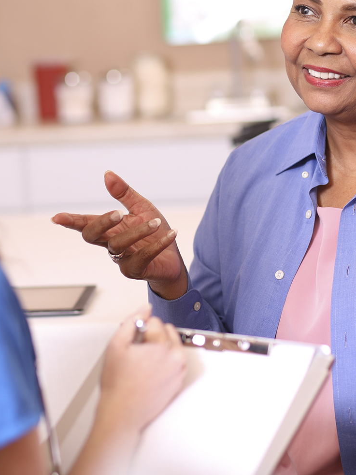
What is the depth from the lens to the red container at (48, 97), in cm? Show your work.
Edges: (51, 64), (49, 122)
Physical size across the line of sight ≈ 27.5 cm
Size in the image = √((51 - 49)² + (122 - 64)²) = 58 px
Focal length ≈ 740 px
Depth = focal length · physical size / size in the image = 740 · 27.5 / 58 = 350.9 cm
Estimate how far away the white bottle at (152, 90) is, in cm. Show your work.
Edges: (149, 54), (156, 118)
Physical size across the line of sight ≈ 30.1 cm
Size in the image = √((156 - 149)² + (118 - 54)²) = 64 px
Depth = focal length · physical size / size in the image = 740 · 30.1 / 64 = 348.0 cm
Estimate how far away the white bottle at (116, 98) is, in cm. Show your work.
Edges: (116, 69), (116, 121)
Physical size across the line of sight ≈ 24.0 cm
Size in the image = 121 - 69 = 52 px
Depth = focal length · physical size / size in the image = 740 · 24.0 / 52 = 341.5 cm
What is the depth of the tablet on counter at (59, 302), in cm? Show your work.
Edges: (15, 291), (95, 289)
Physical size across the line of sight ≈ 14.4 cm
Size in the image = √((95 - 15)² + (291 - 289)²) = 80 px
Depth = focal length · physical size / size in the image = 740 · 14.4 / 80 = 133.2 cm
